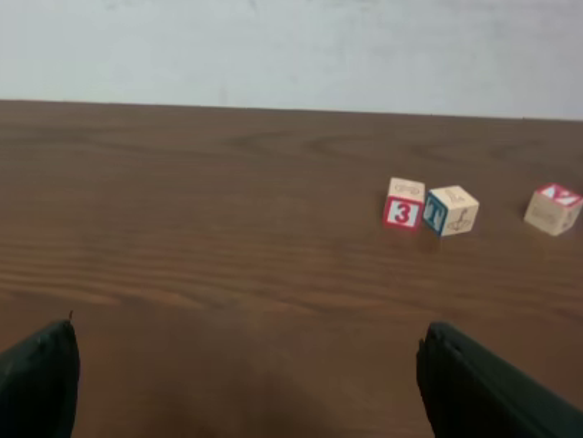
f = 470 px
Query: gripper aperture needed for the red-faced cube at pixel column 405, row 191, in centimetres?
Result: 3.0 cm.
